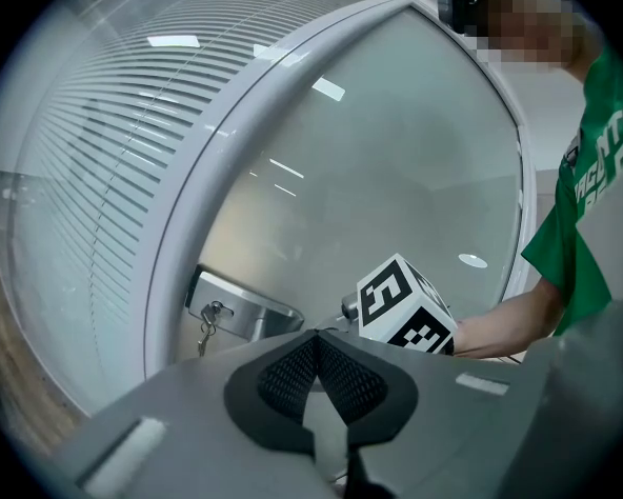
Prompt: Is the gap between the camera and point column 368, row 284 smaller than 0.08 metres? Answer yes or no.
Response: No.

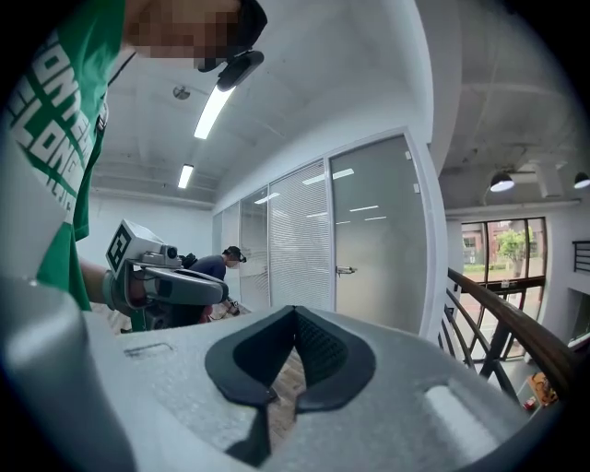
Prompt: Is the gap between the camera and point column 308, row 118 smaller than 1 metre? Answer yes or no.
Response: No.

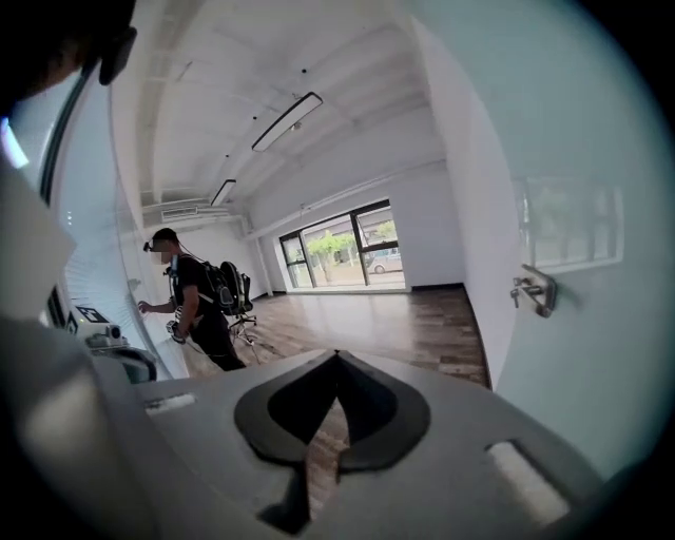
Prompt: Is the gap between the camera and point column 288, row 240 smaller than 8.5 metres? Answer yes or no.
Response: Yes.

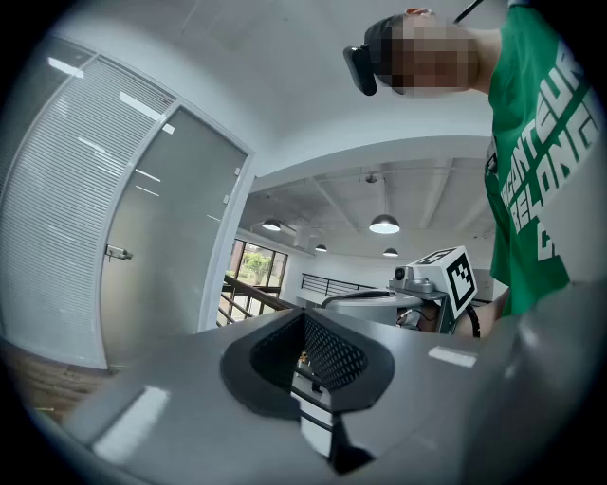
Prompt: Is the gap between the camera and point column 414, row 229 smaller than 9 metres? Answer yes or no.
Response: Yes.

